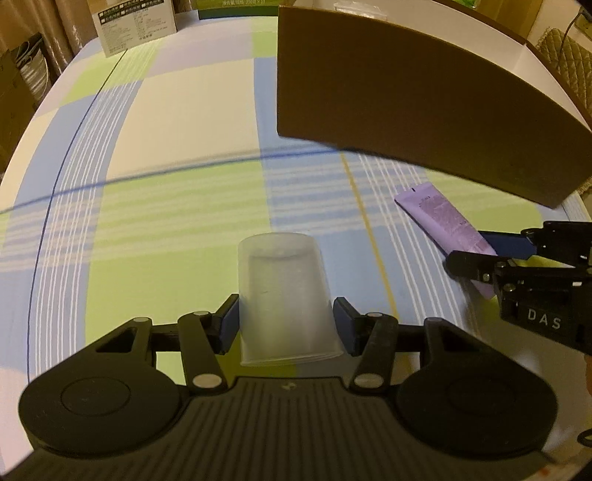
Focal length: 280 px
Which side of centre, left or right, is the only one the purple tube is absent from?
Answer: Left.
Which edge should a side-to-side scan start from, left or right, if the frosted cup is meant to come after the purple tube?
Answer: Right.
